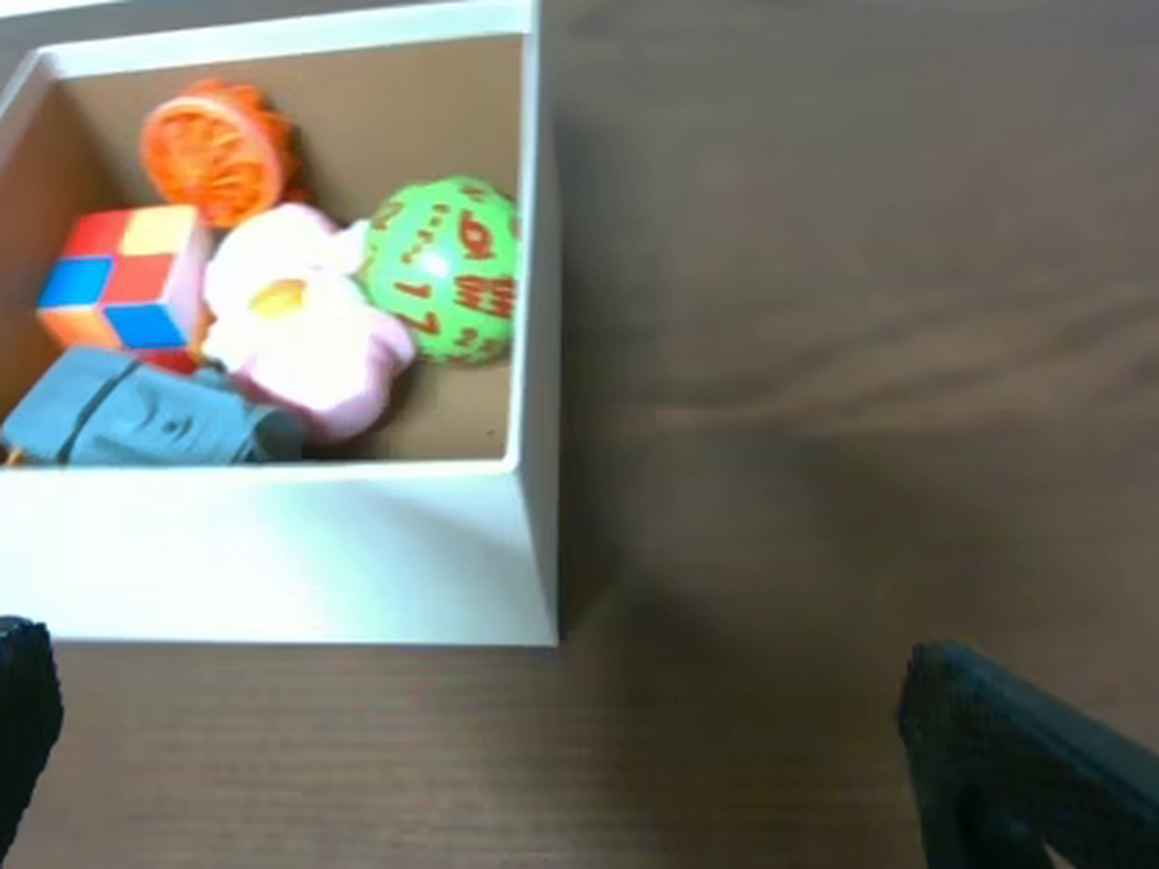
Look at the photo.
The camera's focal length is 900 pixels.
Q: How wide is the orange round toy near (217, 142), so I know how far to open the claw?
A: approx. 53 millimeters
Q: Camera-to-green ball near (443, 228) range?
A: approx. 289 millimeters
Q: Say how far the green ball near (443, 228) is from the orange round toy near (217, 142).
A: approx. 92 millimeters
